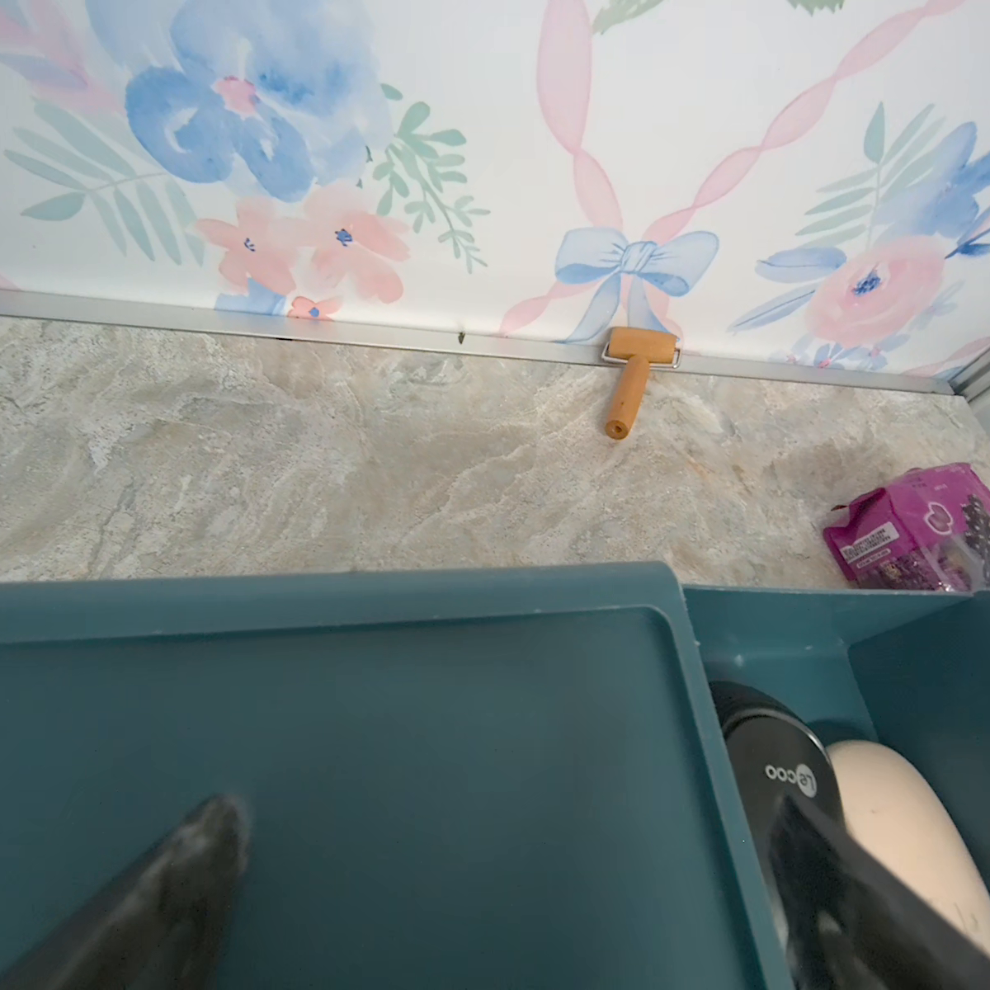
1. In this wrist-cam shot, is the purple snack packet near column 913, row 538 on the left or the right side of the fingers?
right
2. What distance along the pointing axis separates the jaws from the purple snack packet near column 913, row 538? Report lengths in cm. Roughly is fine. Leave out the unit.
30
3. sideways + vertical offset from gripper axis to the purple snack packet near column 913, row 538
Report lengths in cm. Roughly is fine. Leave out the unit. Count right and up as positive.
31, -12
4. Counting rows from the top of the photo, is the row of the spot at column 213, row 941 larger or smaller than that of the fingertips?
larger
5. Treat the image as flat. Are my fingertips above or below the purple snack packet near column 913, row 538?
below
